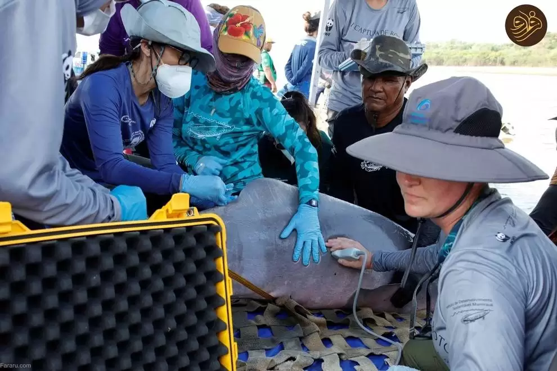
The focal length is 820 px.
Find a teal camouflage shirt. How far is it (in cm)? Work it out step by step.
Location: (239, 134)
Endpoints: (174, 105), (318, 167)
Size in pixels = √((318 - 174)² + (167 - 105)²) = 157 px
True size ≈ 52.7 cm
Distance = focal length × true size / size in pixels = 820 × 52.7 / 157 = 275.2 cm
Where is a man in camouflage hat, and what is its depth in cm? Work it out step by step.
Location: (374, 121)
Endpoints: (365, 207), (384, 35)
Size in pixels = √((384 - 365)² + (207 - 35)²) = 173 px
True size ≈ 63.1 cm
Distance = focal length × true size / size in pixels = 820 × 63.1 / 173 = 299.1 cm
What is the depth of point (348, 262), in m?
2.537
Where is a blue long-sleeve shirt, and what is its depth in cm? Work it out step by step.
Location: (118, 131)
Endpoints: (77, 88), (176, 191)
Size in pixels = √((176 - 77)² + (191 - 88)²) = 143 px
True size ≈ 43.2 cm
Distance = focal length × true size / size in pixels = 820 × 43.2 / 143 = 247.7 cm
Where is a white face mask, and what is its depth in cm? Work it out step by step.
Location: (174, 80)
Endpoints: (155, 78), (191, 82)
Size in pixels = √((191 - 155)² + (82 - 78)²) = 36 px
True size ≈ 10.8 cm
Distance = focal length × true size / size in pixels = 820 × 10.8 / 36 = 246.0 cm
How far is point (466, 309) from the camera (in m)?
1.654
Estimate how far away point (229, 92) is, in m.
2.757
